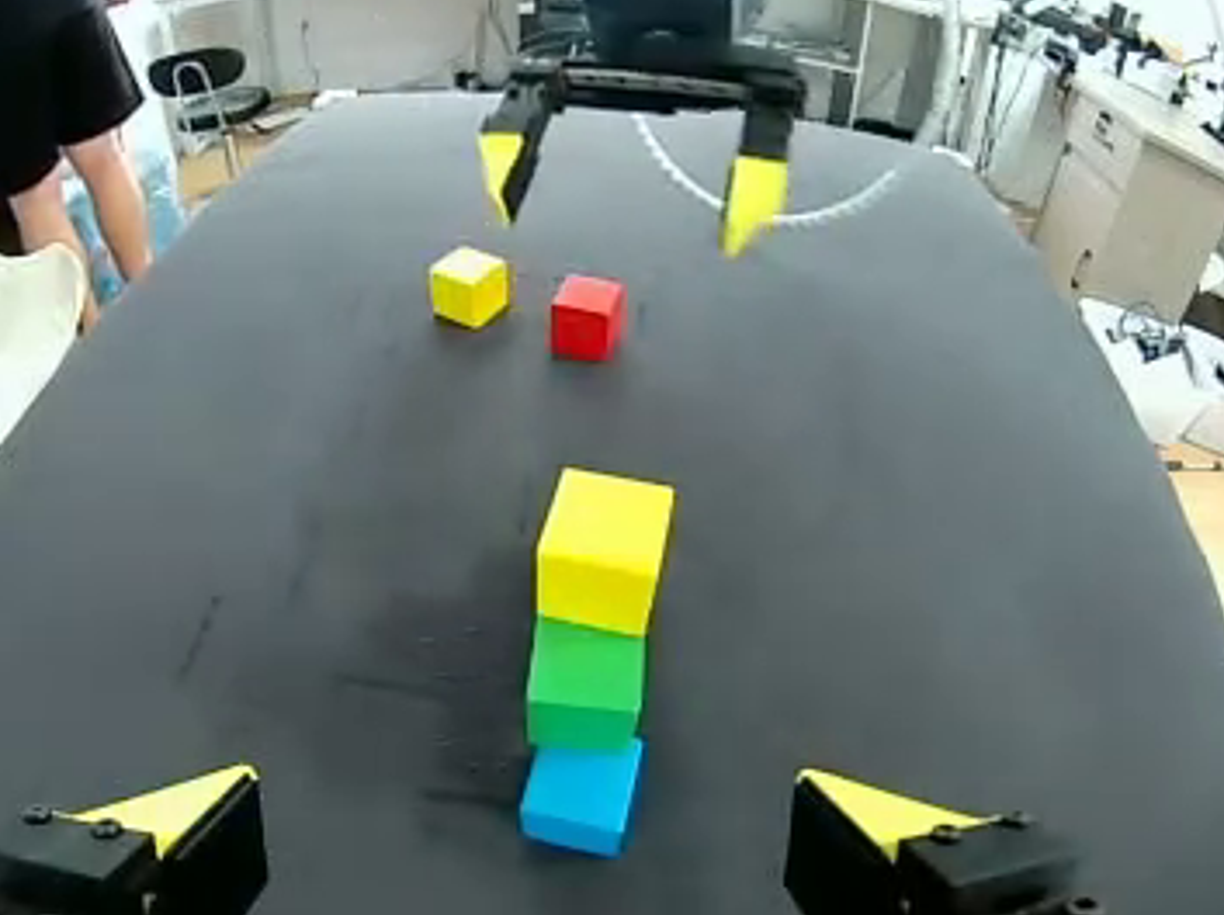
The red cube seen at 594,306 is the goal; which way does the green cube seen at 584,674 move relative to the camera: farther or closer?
farther

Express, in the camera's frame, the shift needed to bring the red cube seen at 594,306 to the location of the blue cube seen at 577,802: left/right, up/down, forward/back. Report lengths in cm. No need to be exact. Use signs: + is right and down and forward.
-2, 19, -15

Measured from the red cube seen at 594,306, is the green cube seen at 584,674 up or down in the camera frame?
down

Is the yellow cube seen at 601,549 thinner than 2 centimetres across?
No.

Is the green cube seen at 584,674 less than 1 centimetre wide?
No.

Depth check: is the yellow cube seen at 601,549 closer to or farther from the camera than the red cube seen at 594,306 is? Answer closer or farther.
closer

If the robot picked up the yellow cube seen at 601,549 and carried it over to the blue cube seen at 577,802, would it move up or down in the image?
down

